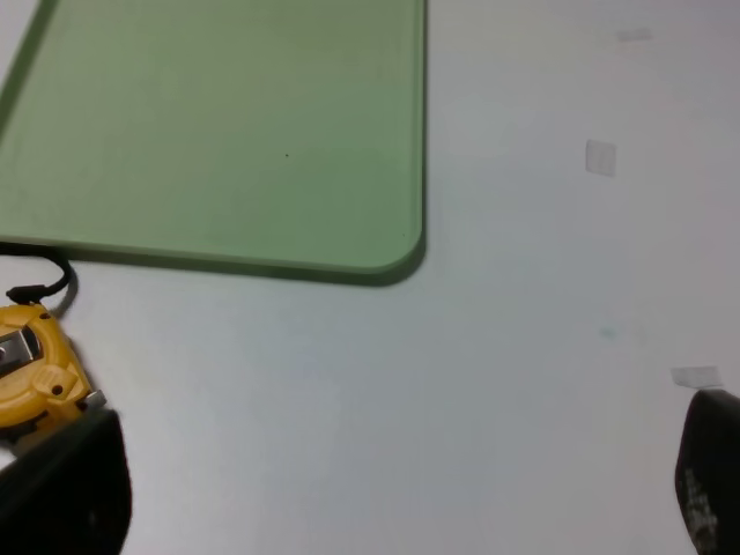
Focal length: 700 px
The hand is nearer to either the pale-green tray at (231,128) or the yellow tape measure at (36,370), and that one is the yellow tape measure.
